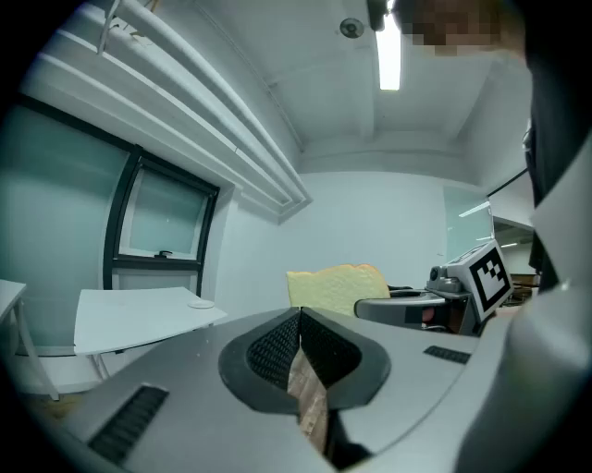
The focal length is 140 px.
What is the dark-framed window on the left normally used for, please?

A window is normally used to let light and fresh air into a room.

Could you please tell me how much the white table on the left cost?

I'm afraid the photo can't show what the table cost.

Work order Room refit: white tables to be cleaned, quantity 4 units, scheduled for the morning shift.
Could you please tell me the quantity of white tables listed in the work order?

The work order lists a quantity of 4 units.

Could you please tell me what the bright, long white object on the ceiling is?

It is a ceiling light that is switched on.

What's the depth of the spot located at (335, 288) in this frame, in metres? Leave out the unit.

0.17

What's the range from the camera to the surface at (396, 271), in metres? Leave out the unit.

1.43

